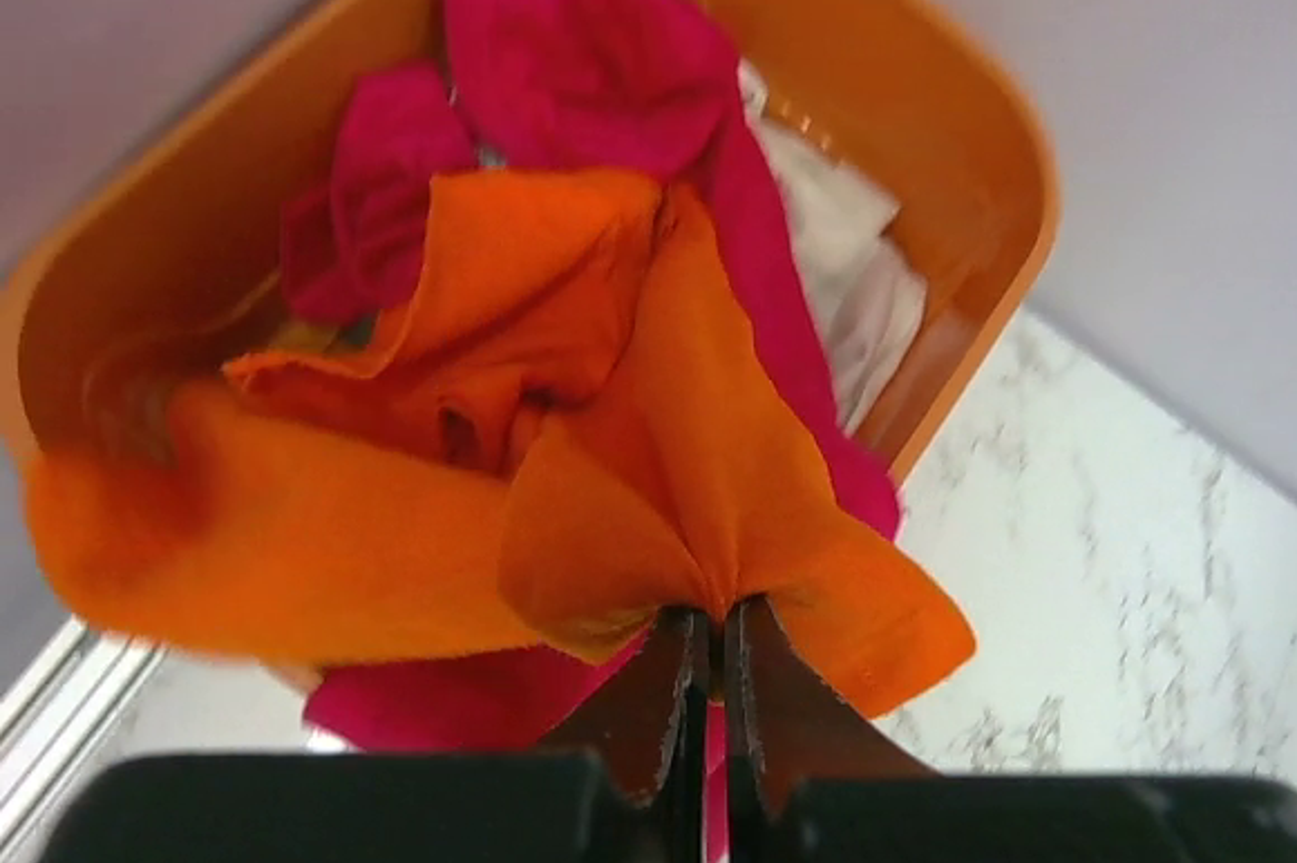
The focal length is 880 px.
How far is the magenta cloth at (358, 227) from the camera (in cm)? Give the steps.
Actual span ≈ 12.5 cm
Endpoints: (316, 320), (433, 67)
Apparent span = √((433 - 316)² + (320 - 67)²) = 279 px
Depth = focal length · actual span / apparent span = 880 · 12.5 / 279 = 39.4 cm
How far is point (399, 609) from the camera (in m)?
0.205
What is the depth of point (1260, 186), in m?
0.431
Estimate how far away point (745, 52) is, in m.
0.467
